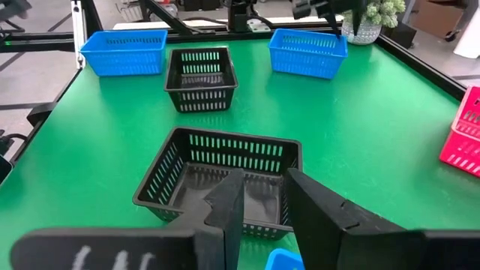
If the gripper stays perfectly still, does the black basket @ (202,71) have to move to the right to line up with it?
(A) Yes
(B) No
=> A
Should the black basket @ (202,71) go down or up in the frame in order to reach the red basket @ (460,151)?
(A) down
(B) up
=> A
Which way across the photo must the red basket @ (460,151) be dragged so that it reaches the black basket @ (202,71)? Select right or left.
(A) right
(B) left
=> B
Would you say the black basket @ (202,71) is closer to the viewer than the red basket @ (460,151), or farther from the viewer?
(A) closer
(B) farther
=> B
